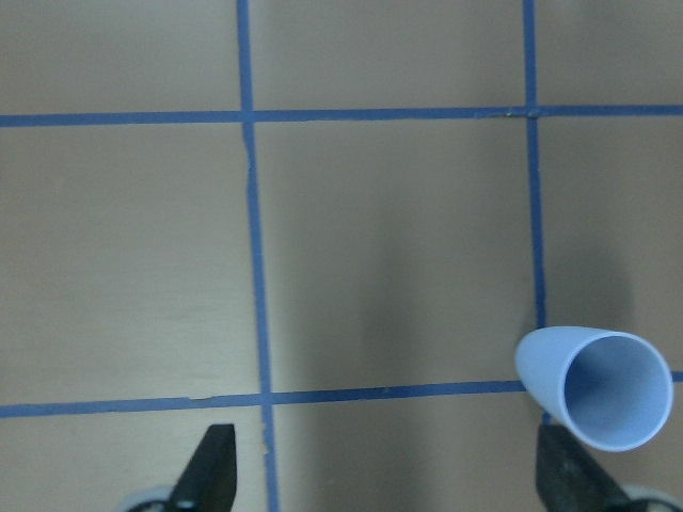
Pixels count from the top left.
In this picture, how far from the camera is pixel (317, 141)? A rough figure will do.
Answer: 0.42 meters.
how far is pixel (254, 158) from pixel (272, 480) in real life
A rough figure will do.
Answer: 0.27 meters.
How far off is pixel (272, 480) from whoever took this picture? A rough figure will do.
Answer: 0.42 meters.
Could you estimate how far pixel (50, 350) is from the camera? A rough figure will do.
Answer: 0.41 meters.
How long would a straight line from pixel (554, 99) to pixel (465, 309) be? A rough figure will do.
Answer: 0.20 meters.
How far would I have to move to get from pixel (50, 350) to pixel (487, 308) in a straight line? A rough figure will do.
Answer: 0.37 meters.
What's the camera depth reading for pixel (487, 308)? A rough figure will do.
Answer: 0.43 meters.
